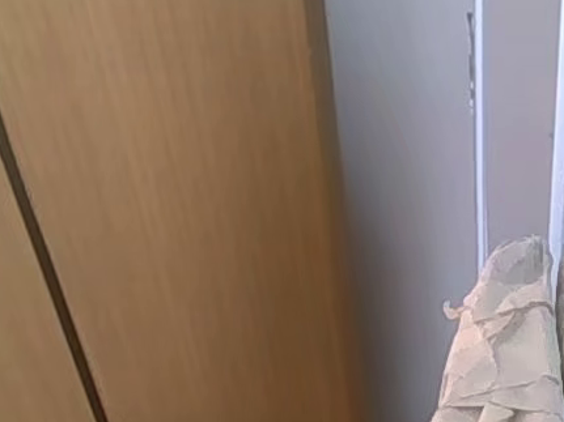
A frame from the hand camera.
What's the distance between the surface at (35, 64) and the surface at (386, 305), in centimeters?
about 29.5 centimeters
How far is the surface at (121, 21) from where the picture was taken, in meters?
about 0.380 meters
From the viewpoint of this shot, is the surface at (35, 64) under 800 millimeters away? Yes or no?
yes
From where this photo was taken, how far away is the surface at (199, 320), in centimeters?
about 45.7 centimeters
